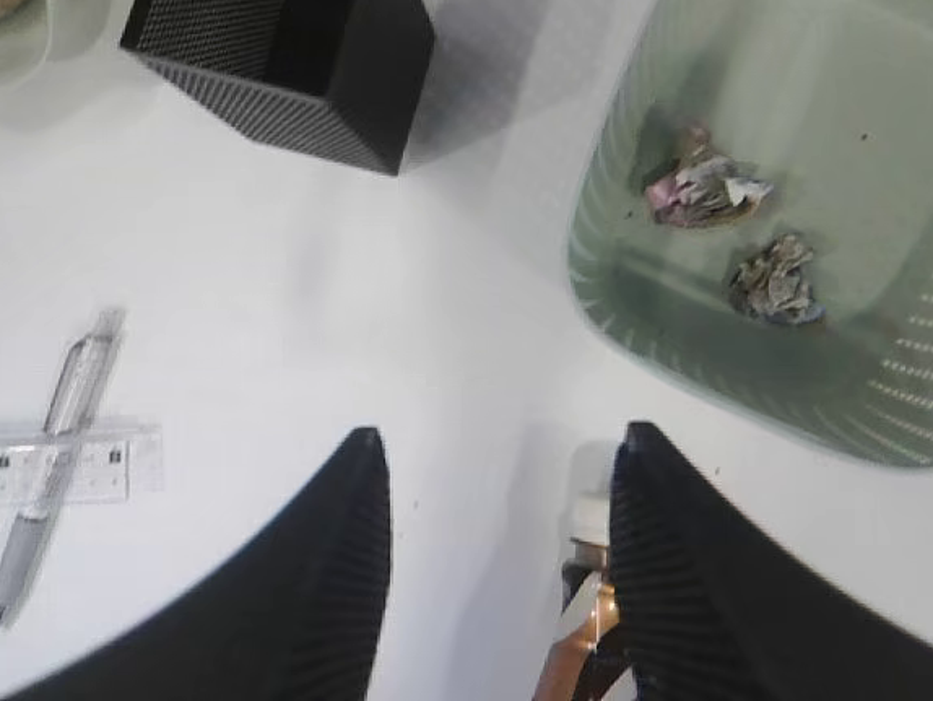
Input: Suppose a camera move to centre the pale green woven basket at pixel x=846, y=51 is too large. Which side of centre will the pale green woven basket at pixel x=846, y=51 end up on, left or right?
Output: left
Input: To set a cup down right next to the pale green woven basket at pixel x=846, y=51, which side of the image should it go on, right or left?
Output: right
